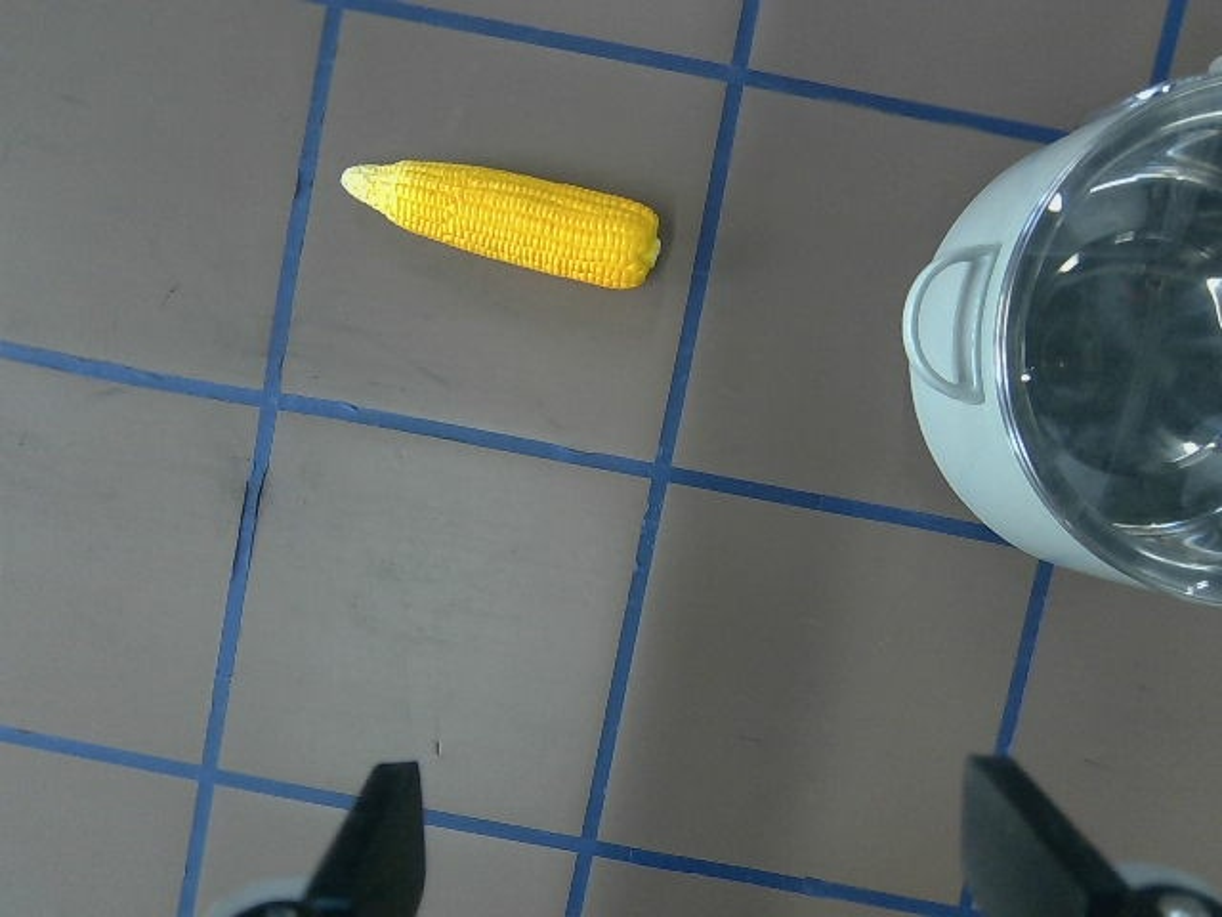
**A gripper sweeps horizontally across the image from the right edge to the left edge. Which does it pass first, the corn or the lid?
A: the lid
B: the corn**
A

**If the lid is struck on the side facing toward the corn, which way does it get knocked from the camera's view, right or left?
A: left
B: right**
B

